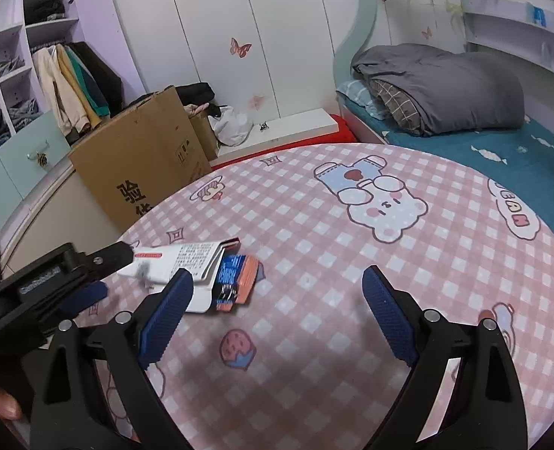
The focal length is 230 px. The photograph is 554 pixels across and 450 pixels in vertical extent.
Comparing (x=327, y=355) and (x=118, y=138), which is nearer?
(x=327, y=355)

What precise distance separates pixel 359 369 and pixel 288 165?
0.792ft

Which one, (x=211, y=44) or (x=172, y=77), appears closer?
(x=211, y=44)

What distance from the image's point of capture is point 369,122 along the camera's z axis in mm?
933

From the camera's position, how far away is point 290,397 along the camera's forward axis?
11.2 centimetres

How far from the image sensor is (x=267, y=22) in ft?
2.914

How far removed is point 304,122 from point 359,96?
1.107ft

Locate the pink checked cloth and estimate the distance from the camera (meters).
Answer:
(352, 275), 0.161 meters

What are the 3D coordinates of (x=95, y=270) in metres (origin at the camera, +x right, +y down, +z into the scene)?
(-0.113, 0.032, 0.111)

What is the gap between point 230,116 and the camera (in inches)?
43.40

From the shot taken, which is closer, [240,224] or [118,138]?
[240,224]

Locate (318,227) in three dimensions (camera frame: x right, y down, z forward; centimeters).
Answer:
(3.6, 0.2, 20.3)

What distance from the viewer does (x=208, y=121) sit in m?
1.066

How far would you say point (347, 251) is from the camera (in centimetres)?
17.7

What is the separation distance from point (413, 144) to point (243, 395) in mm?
879

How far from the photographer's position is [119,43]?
77.3 cm

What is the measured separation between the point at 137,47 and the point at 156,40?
0.135 m

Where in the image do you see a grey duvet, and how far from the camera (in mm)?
(446, 87), 583 mm

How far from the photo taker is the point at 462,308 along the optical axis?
0.113 metres
